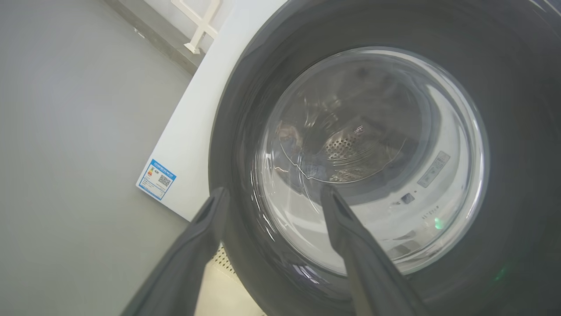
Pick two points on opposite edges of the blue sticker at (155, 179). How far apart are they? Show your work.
Actual size: about 6.8 cm
Edge pixels: (145, 172), (168, 188)
Size in pixels = sqrt((168 - 145)^2 + (188 - 172)^2) = 28 px
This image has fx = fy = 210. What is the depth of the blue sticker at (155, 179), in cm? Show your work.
Distance from the camera = focal length * actual size / size in pixels = 210 * 6.8 / 28 = 51.0 cm
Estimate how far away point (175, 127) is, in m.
0.449
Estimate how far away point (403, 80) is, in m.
0.354
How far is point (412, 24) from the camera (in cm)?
29.1
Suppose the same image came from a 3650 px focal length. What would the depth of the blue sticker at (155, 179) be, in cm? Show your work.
Distance from the camera = focal length * actual size / size in pixels = 3650 * 6.8 / 28 = 886.4 cm
